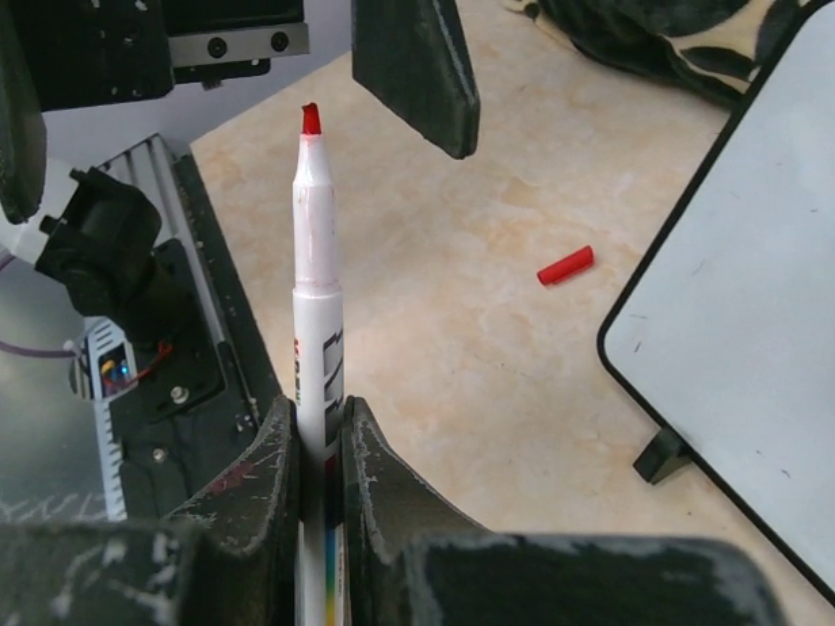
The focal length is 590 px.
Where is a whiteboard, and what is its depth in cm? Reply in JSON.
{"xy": [761, 331], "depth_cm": 27.0}
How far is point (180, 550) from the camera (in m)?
0.033
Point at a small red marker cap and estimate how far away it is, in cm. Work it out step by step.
Position in the image: (557, 271)
Edge pixels: (540, 281), (593, 253)
Apparent size = √((593 − 540)² + (281 − 253)²) = 60 px
Actual size ≈ 4.1 cm
Distance = focal length × actual size ÷ apparent size = 590 × 4.1 ÷ 60 = 40.3 cm
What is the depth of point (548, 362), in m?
0.392
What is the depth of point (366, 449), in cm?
10.3
